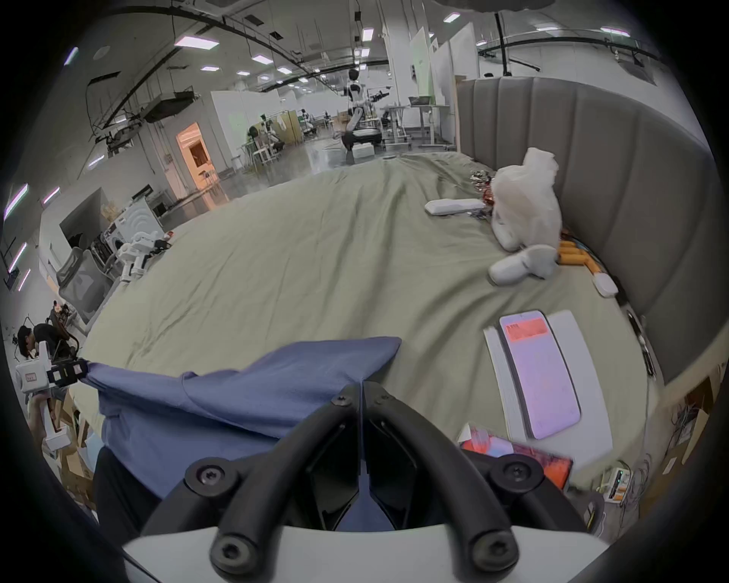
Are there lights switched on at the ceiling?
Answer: Yes, several are lit.
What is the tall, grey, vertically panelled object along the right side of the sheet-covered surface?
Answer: It appears to be a padded headboard.
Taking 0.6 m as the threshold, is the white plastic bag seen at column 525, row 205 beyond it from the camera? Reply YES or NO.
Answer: NO
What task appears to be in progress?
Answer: Handling or folding fabric
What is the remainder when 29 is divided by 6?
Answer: The remainder is 5.
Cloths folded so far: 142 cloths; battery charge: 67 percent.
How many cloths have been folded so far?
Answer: A total of 142 cloths have been folded so far.
